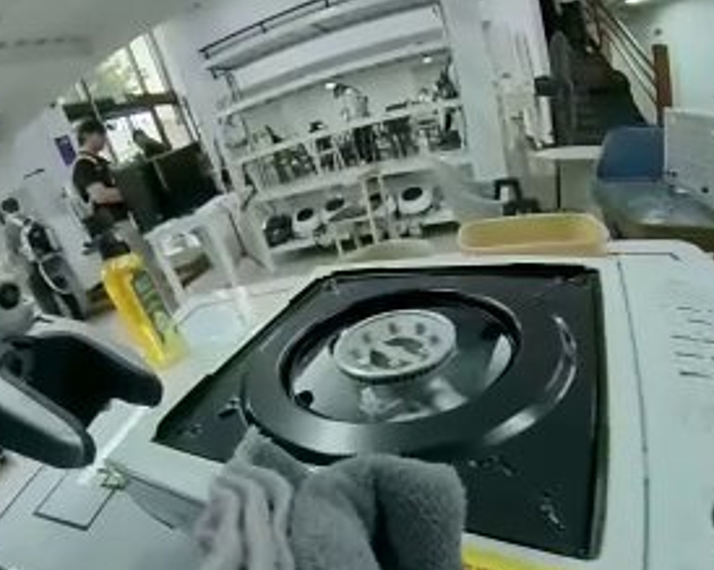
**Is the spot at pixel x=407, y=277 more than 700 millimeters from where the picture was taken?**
No.

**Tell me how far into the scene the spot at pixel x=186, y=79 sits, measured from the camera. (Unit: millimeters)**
Approximately 3788 millimeters.

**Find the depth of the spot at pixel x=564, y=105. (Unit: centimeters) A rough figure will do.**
About 298 centimeters.

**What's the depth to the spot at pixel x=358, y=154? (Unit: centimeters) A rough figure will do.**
The depth is 399 centimeters.

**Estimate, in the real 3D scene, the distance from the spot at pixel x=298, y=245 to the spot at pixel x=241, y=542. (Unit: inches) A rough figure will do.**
Close to 143 inches.

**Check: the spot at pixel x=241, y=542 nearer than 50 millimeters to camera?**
No.

